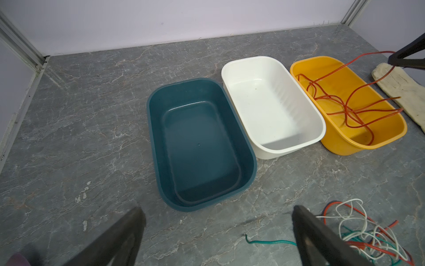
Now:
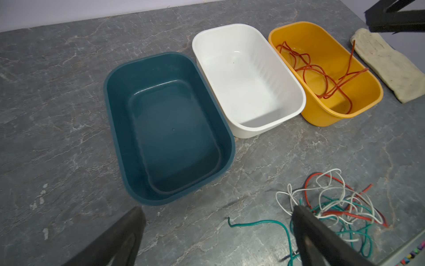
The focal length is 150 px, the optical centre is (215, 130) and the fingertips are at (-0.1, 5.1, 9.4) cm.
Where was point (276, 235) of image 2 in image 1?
[293, 260]
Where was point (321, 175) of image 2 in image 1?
[341, 204]
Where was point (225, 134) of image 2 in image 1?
[247, 153]
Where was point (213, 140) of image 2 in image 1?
[234, 157]
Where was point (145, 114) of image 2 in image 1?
[175, 128]
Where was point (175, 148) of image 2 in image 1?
[200, 162]
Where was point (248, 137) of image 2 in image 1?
[268, 158]
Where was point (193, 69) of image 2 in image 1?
[220, 92]
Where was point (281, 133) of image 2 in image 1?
[299, 158]
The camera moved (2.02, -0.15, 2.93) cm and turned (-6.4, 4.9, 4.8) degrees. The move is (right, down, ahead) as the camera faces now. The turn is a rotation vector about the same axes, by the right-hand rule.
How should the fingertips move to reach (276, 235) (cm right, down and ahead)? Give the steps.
Match in image 1: (293, 260)
Lens distortion: small
Without the rotation = (293, 260) rotated by (6.4, -4.9, -4.8) degrees = (281, 223)
Parallax in y = 223 - 235 = -12 px
Pixels from centre = 223 - 130 = 93 px
Depth = (focal length * move down - pixels from centre * move ahead) / parallax = (150 * (-0.15) - 93 * 2.93) / (-12) = (-22.5 - 272.49) / (-12) = -294.99 / (-12) = 24.6 cm
Right of the camera ~ 10.0 cm
Down from the camera ~ 16.1 cm
From the fingertips = (right, down, depth) - fingertips = (10.0, 16.1, 24.6) - (-0.1, 5.1, 9.4) = (10.1, 11.0, 15.2) cm
Between the fingers? no
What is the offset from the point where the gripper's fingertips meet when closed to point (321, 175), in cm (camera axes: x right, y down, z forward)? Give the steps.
Match in image 1: (341, 204)
Lens distortion: small
Without the rotation = (341, 204) rotated by (6.4, -4.9, -4.8) degrees = (320, 171)
Parallax in y = 171 - 175 = -4 px, too small to triangulate
Depth ~ 27.1 cm
Right of the camera ~ 19.4 cm
Down from the camera ~ 7.6 cm
From the fingertips = (right, down, depth) - fingertips = (19.4, 7.6, 27.1) - (-0.1, 5.1, 9.4) = (19.5, 2.5, 17.7) cm
Between the fingers? no
